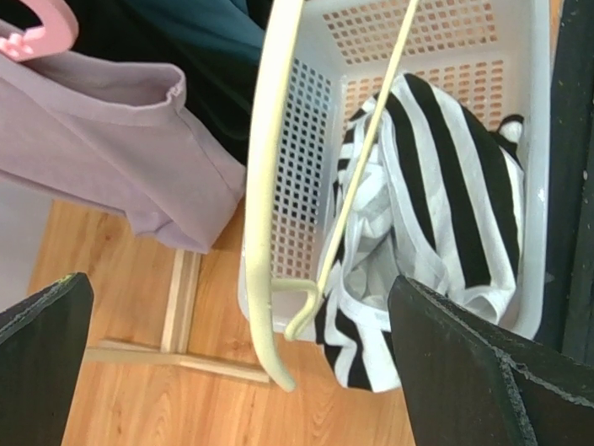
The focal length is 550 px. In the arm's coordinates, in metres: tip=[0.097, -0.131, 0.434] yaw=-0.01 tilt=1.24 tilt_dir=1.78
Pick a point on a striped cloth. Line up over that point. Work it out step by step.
Striped cloth: pixel (435, 223)
Going straight down, the gripper lands at: (499, 360)
Error right in the picture ≈ -0.025 m
Error up in the picture ≈ 0.112 m
Picture right, in the arm's axes = (cos(yaw), sin(yaw)) = (cos(-0.01), sin(-0.01)) = (1.000, -0.010)
Picture up, in the arm's axes = (-sin(yaw), cos(yaw)) = (0.010, 1.000)
Move = error right × picture right + error up × picture up = -0.025 × (1.000, -0.010) + 0.112 × (0.010, 1.000) = (-0.024, 0.112) m
New position = tip + move = (0.097, -0.131) + (-0.024, 0.112) = (0.073, -0.019) m
Distance to move = √((-0.024)² + 0.112²) = 0.115 m
Lined up before the move (within 0.02 m)? 0.115 ≥ 0.02, so no
